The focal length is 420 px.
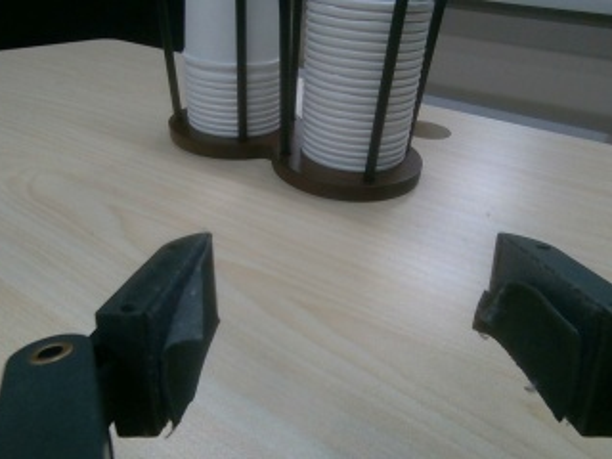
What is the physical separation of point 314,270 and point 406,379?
70 millimetres

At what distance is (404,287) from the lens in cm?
19.7

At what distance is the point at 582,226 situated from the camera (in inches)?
9.94

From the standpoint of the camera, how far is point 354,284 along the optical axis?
198 mm

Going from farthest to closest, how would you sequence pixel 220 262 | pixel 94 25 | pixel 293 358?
1. pixel 94 25
2. pixel 220 262
3. pixel 293 358

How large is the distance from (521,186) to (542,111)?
1207 millimetres

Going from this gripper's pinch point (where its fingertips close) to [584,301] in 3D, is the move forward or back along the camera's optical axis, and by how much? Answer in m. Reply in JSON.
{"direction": "back", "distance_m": 0.044}

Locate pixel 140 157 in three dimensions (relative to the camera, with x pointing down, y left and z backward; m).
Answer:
(-0.051, 0.118, -0.299)

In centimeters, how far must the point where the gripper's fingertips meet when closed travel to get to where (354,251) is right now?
10.8

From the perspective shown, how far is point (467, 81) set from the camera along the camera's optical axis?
1.383 meters

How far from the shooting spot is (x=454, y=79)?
55.40 inches

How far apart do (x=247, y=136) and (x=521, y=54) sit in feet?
4.154

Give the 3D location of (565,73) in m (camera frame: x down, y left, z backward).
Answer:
(-0.462, -0.769, -1.208)

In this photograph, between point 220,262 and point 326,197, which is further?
point 326,197

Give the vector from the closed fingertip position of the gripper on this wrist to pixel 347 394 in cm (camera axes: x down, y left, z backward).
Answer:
(5.0, -0.4, -3.5)

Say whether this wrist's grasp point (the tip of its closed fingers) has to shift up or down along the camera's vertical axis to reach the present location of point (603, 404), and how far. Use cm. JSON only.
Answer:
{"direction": "down", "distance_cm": 2.0}

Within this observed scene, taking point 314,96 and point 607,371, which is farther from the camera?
point 314,96

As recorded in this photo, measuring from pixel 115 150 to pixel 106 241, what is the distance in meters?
0.121

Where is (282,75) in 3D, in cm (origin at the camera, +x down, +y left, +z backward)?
(-9.6, 1.5, -26.0)

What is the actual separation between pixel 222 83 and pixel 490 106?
1316mm

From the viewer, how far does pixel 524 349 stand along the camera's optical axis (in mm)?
82

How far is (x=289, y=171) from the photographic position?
0.274 m

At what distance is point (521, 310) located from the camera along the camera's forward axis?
83 mm

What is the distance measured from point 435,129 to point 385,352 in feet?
0.917

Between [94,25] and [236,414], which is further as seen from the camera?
[94,25]

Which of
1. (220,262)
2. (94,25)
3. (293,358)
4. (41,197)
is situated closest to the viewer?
(293,358)

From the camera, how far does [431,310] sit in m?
0.185
